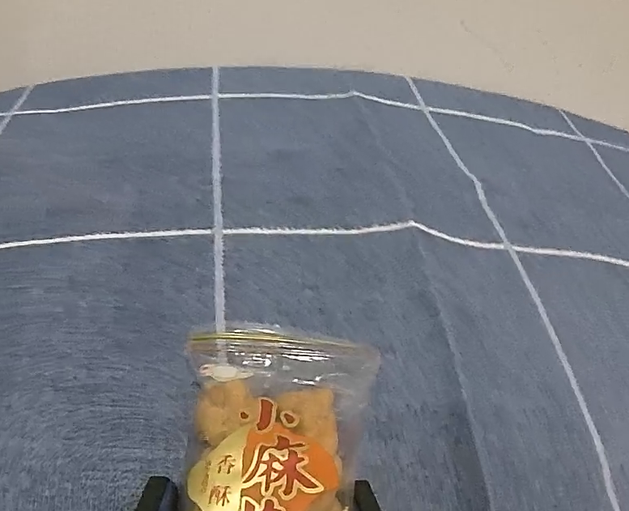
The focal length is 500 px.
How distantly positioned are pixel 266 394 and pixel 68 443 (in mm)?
59

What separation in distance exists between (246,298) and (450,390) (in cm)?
7.3

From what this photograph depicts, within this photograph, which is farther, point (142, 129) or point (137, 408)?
point (142, 129)

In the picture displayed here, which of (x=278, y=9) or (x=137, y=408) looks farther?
(x=278, y=9)

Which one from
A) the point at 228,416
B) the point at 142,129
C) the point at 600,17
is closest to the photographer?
the point at 228,416

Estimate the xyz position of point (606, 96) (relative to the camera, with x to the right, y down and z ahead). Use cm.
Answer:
(23.5, -14.0, 34.1)

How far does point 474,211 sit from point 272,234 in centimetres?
9.5

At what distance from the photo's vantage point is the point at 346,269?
0.595 feet

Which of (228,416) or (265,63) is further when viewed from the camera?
(265,63)

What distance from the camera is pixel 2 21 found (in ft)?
0.84

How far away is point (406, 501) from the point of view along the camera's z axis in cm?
12.0

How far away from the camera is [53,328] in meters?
0.15

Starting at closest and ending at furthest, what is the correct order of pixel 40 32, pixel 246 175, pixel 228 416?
1. pixel 228 416
2. pixel 246 175
3. pixel 40 32

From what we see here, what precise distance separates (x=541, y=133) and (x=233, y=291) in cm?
24.6

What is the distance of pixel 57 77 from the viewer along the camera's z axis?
0.955 feet

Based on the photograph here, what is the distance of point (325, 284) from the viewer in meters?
0.17

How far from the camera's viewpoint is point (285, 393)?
0.399 feet

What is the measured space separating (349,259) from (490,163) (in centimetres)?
12.2

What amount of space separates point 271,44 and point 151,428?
260mm

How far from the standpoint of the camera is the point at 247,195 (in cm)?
20.7

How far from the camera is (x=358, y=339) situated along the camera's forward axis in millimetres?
158

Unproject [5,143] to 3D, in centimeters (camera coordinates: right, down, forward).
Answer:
(-16.3, -7.0, 23.0)

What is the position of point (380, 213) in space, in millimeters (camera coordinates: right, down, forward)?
(28, -18, 209)
